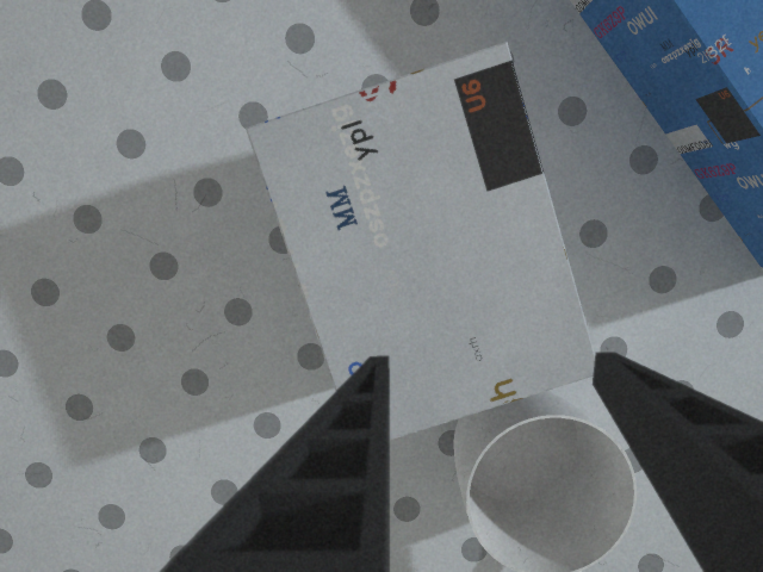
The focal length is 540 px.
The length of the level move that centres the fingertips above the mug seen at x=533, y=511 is 0.105 metres.
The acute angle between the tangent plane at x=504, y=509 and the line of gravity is 6 degrees.
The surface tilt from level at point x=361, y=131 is 0 degrees.
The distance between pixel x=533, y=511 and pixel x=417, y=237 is 0.185 metres.
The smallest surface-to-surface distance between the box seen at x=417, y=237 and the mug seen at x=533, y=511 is 0.022 metres.
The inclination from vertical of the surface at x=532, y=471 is 90 degrees.
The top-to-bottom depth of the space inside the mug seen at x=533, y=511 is 0.059 metres.
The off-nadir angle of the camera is 7 degrees.
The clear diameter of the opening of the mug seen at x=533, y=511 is 0.074 metres.
